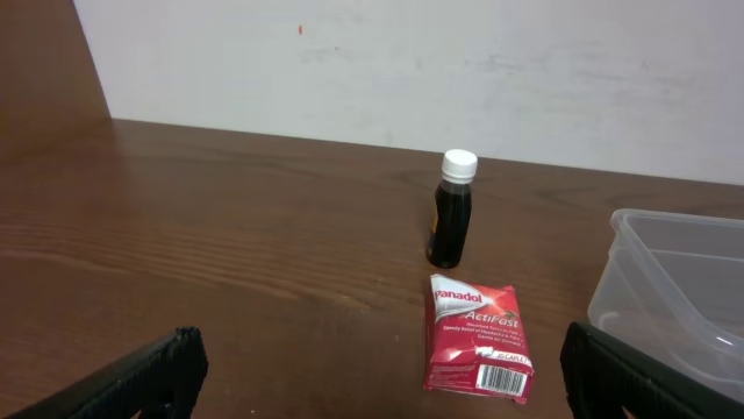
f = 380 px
Question: How far are the fingers' ends from the bottle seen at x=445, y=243?
Answer: 10.6 inches.

Question: How far are the fingers' ends from the white cap?
Answer: 9.7 inches.

Question: How far are the fingers' ends from the container seen at x=667, y=302?
Answer: 8.6 inches.

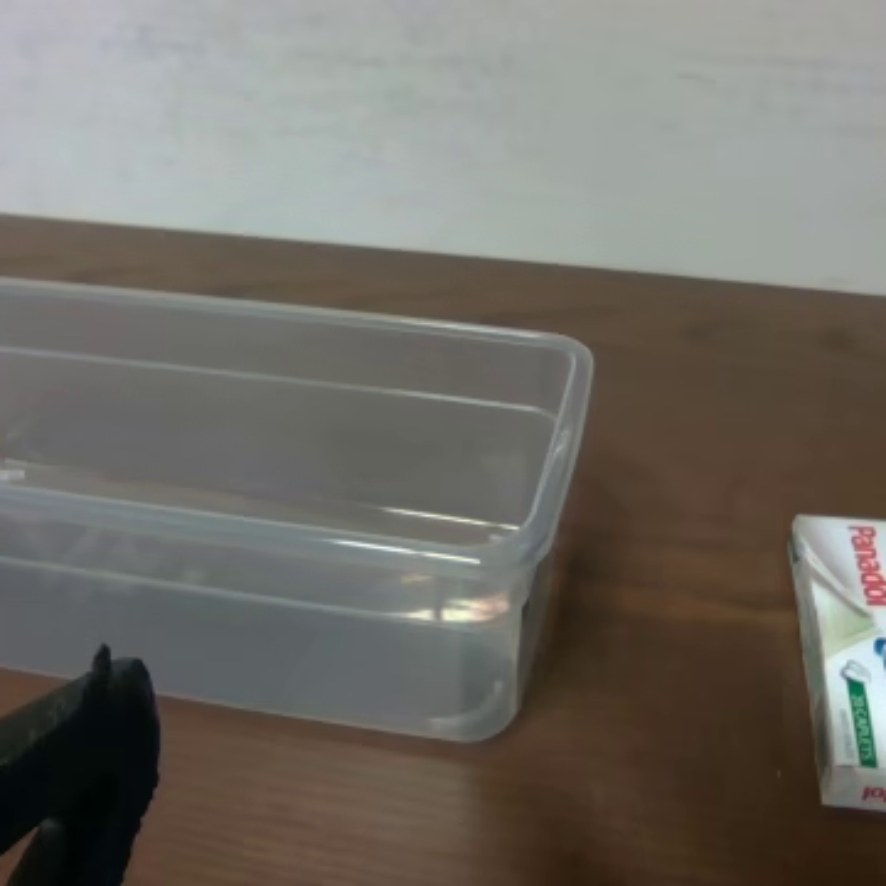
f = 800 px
Question: How far are the fingers' ends from the white box seen at x=884, y=675?
Answer: 8.5 inches.

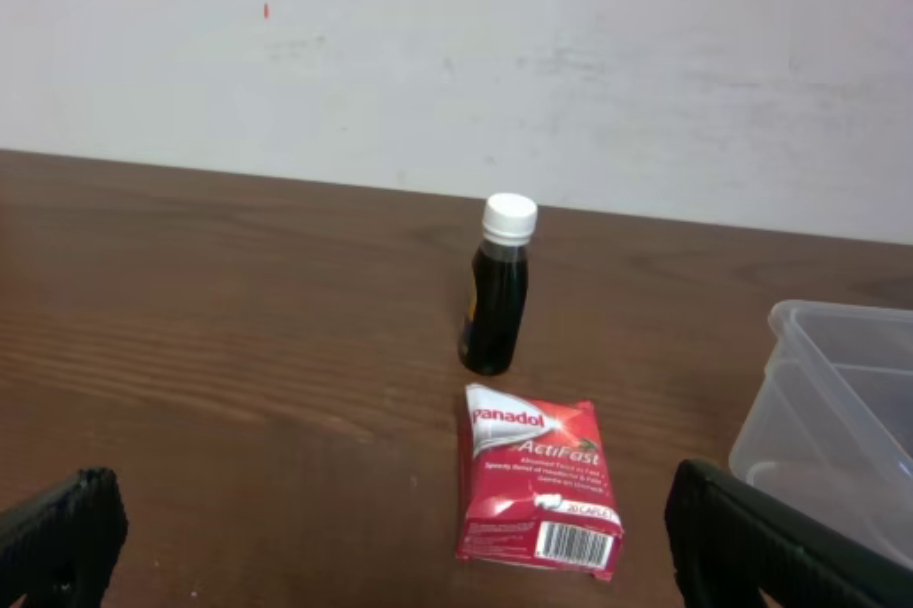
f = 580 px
Question: How far are the fingers' ends from the white cap?
Answer: 9.8 inches.

